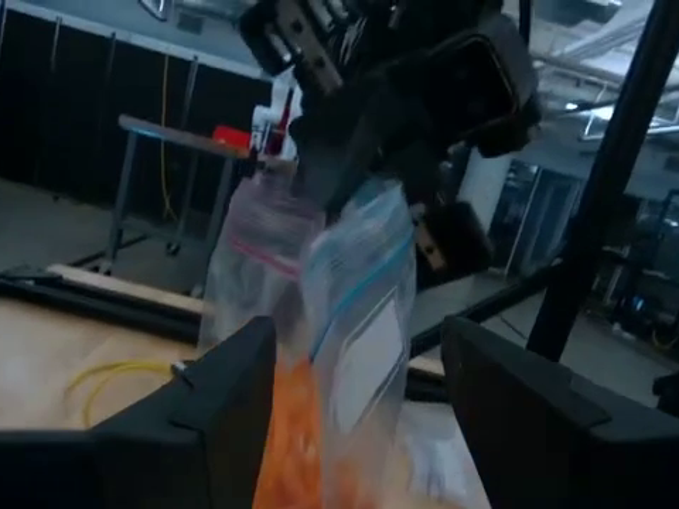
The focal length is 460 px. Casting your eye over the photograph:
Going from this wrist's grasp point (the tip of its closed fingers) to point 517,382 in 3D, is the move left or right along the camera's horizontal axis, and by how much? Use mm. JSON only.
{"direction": "right", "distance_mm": 23}

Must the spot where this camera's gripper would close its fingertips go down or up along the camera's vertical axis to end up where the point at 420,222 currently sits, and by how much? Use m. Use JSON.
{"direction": "up", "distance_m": 0.038}

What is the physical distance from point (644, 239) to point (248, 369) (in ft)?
19.609

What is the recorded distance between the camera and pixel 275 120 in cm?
256.6

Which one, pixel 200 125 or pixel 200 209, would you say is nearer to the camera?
pixel 200 209

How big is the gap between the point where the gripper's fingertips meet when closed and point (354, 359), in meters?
0.035

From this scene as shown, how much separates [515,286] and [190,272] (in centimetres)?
304.6

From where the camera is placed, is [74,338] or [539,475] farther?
[74,338]

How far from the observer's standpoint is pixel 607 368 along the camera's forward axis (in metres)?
3.874

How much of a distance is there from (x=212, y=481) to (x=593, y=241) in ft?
2.082

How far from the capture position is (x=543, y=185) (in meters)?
5.108

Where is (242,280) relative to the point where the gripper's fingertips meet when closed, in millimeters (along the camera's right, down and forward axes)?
(-45, -10, 72)

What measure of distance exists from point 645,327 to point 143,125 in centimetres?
514.0

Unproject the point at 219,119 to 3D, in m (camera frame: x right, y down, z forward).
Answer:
(-1.180, -1.329, 4.465)

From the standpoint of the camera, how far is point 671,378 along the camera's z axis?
67.5 centimetres

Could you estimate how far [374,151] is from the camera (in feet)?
0.707

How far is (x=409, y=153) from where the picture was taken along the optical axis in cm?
23.6

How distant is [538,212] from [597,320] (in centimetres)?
142.1

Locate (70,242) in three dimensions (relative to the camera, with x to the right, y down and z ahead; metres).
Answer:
(-2.028, -0.091, 3.348)

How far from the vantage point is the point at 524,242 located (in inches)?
205.27

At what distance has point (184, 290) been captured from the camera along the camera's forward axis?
2.954 metres

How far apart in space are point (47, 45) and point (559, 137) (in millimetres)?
5298

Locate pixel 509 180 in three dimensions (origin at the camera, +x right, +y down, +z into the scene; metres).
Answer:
(1.863, -0.816, 5.093)

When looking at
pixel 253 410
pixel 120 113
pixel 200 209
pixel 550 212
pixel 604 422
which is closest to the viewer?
pixel 604 422

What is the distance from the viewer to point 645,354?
15.639 ft

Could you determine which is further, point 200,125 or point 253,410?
point 200,125

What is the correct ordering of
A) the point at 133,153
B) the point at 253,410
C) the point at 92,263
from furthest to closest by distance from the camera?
the point at 92,263
the point at 133,153
the point at 253,410
